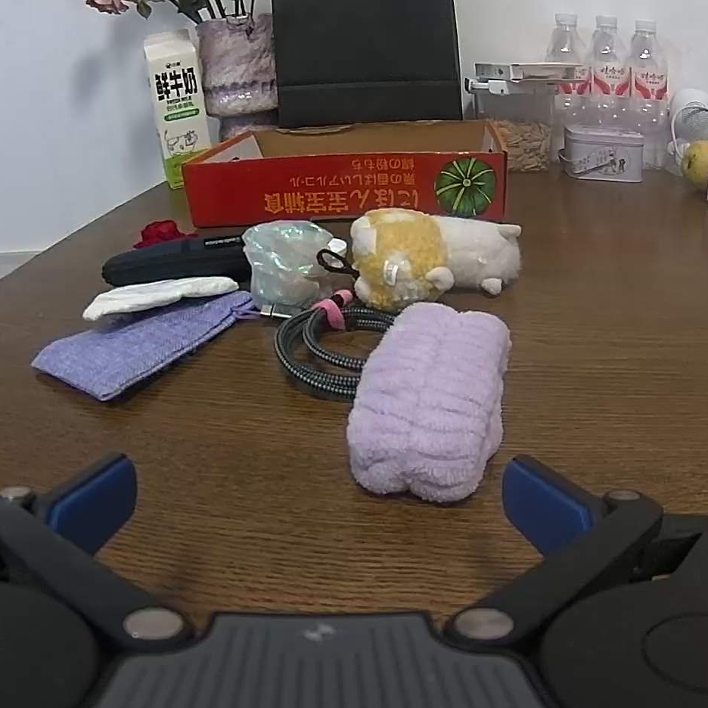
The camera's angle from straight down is 59°.
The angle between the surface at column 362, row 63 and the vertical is 3°.
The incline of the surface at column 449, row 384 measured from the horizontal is 15°.
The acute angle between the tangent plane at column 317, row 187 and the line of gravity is 4°.
